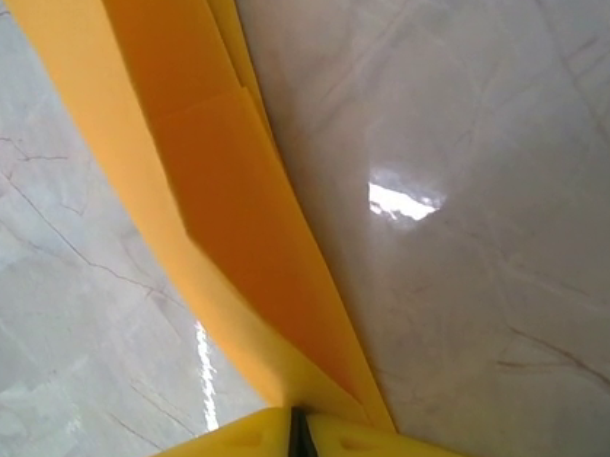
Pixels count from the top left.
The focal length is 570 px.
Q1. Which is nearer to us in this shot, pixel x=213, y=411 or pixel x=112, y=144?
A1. pixel x=112, y=144

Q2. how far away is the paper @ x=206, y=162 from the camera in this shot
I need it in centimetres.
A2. approx. 7cm

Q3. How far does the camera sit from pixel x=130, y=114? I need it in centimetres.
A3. approx. 8cm

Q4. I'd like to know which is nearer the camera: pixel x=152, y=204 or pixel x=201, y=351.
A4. pixel x=152, y=204

